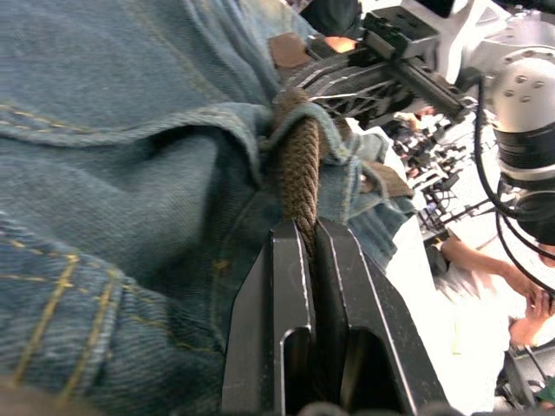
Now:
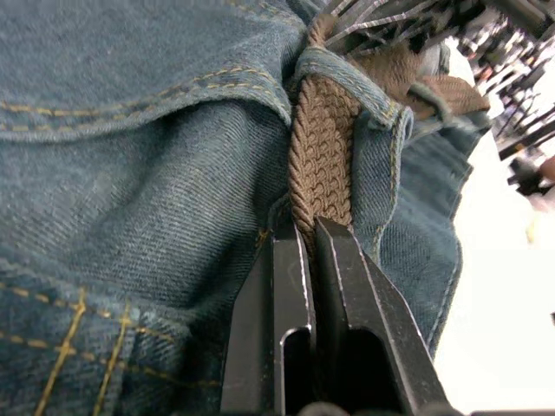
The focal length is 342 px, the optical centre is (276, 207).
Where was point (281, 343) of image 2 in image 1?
on the gripper
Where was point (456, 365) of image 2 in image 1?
out of view
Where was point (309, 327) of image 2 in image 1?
on the gripper
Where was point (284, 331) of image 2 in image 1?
on the gripper
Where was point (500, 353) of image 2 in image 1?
out of view
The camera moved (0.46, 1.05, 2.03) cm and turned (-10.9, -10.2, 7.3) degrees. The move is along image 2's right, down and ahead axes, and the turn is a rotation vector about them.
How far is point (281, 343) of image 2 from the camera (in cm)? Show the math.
Same point in image 1: it moves with the camera, so can't triangulate
Estimated depth ≈ 5.5 cm
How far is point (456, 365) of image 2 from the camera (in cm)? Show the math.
Same point in image 1: out of view, so can't triangulate
Estimated depth ≈ 13.3 cm
